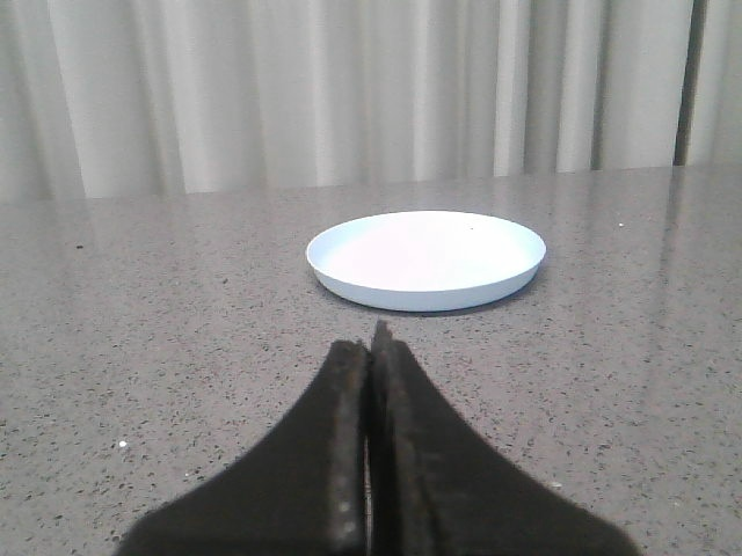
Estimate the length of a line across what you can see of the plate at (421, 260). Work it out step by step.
Actual size ≈ 17.4 cm
Edge pixels: (308, 261), (540, 261)
Apparent size = 540 - 308 = 232 px
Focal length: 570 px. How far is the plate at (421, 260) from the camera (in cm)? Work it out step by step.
Distance from the camera = focal length · actual size / apparent size = 570 · 17.4 / 232 = 42.8 cm
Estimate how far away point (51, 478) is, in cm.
24.4
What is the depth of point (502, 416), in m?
0.27
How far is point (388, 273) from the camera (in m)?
0.45
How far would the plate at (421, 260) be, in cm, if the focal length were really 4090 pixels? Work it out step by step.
Distance from the camera = focal length · actual size / apparent size = 4090 · 17.4 / 232 = 306.8 cm
